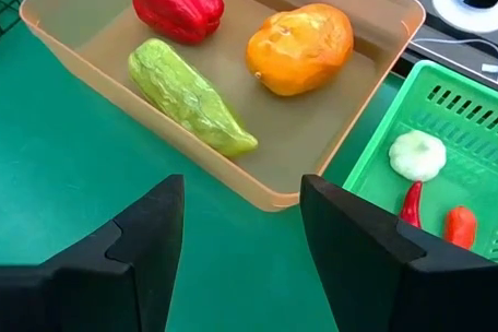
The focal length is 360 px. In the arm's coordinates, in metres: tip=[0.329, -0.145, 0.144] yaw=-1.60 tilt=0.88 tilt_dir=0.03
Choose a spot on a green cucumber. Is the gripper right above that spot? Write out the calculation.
Green cucumber: pixel (188, 97)
Going straight down, the gripper lands at: (249, 270)
Gap right in the picture: about -0.039 m
Gap up in the picture: about 0.106 m
Picture right, in the arm's axes = (cos(yaw), sin(yaw)) = (cos(-1.60), sin(-1.60)) = (-0.029, -1.000)
Picture up, in the arm's axes = (-sin(yaw), cos(yaw)) = (1.000, -0.029)
Move = gap right * picture right + gap up * picture up = -0.039 * (-0.029, -1.000) + 0.106 * (1.000, -0.029) = (0.107, 0.036) m
Target = tip + move = (0.329, -0.145) + (0.107, 0.036) = (0.436, -0.109) m
Length of the move = sqrt(0.107^2 + 0.036^2) = 0.113 m
Lined up (within 0.02 m)? 0.113 >= 0.02, so no
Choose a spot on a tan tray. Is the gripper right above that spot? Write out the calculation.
Tan tray: pixel (230, 173)
Going straight down, the gripper lands at: (249, 270)
Gap right in the picture: about -0.010 m
Gap up in the picture: about 0.050 m
Picture right, in the arm's axes = (cos(yaw), sin(yaw)) = (cos(-1.60), sin(-1.60)) = (-0.029, -1.000)
Picture up, in the arm's axes = (-sin(yaw), cos(yaw)) = (1.000, -0.029)
Move = gap right * picture right + gap up * picture up = -0.010 * (-0.029, -1.000) + 0.050 * (1.000, -0.029) = (0.050, 0.009) m
Target = tip + move = (0.329, -0.145) + (0.050, 0.009) = (0.379, -0.136) m
Length of the move = sqrt(0.050^2 + 0.009^2) = 0.051 m
Lined up (within 0.02 m)? 0.051 >= 0.02, so no
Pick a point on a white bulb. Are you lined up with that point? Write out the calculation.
White bulb: pixel (416, 153)
Going straight down, the gripper lands at: (249, 270)
Gap right in the picture: about 0.117 m
Gap up in the picture: about 0.070 m
Picture right, in the arm's axes = (cos(yaw), sin(yaw)) = (cos(-1.60), sin(-1.60)) = (-0.029, -1.000)
Picture up, in the arm's axes = (-sin(yaw), cos(yaw)) = (1.000, -0.029)
Move = gap right * picture right + gap up * picture up = 0.117 * (-0.029, -1.000) + 0.070 * (1.000, -0.029) = (0.067, -0.119) m
Target = tip + move = (0.329, -0.145) + (0.067, -0.119) = (0.396, -0.264) m
Length of the move = sqrt(0.067^2 + (-0.119)^2) = 0.137 m
Lined up (within 0.02 m)? 0.137 >= 0.02, so no
